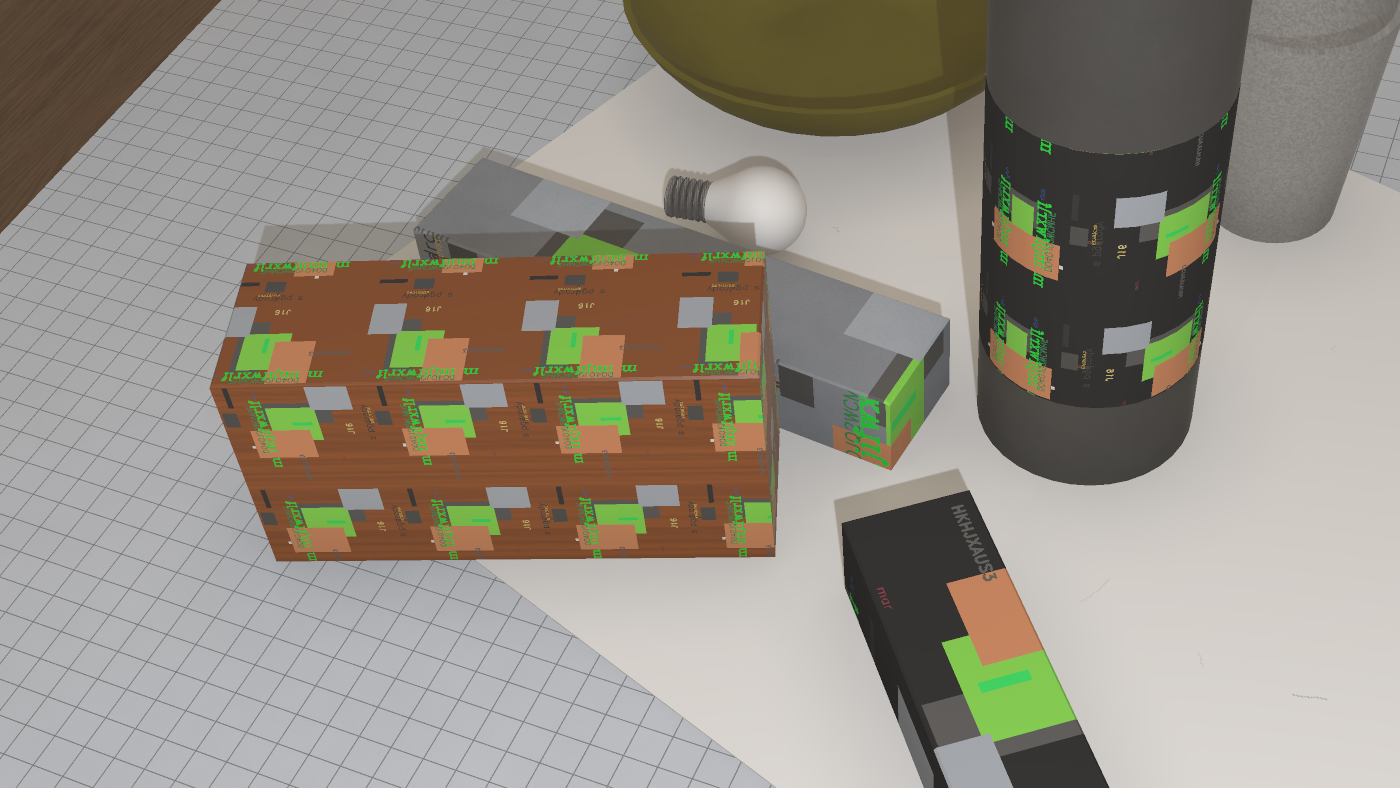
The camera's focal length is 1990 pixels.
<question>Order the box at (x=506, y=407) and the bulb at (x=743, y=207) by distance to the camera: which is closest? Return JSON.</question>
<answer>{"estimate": "box"}</answer>
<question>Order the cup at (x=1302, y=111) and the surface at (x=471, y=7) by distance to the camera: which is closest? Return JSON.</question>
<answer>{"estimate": "cup at (x=1302, y=111)"}</answer>
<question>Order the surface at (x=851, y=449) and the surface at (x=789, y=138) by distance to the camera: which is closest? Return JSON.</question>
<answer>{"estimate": "surface at (x=851, y=449)"}</answer>
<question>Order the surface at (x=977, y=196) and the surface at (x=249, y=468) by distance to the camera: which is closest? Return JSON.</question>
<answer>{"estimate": "surface at (x=249, y=468)"}</answer>
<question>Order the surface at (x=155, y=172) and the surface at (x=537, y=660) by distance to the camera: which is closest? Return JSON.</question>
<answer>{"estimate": "surface at (x=537, y=660)"}</answer>
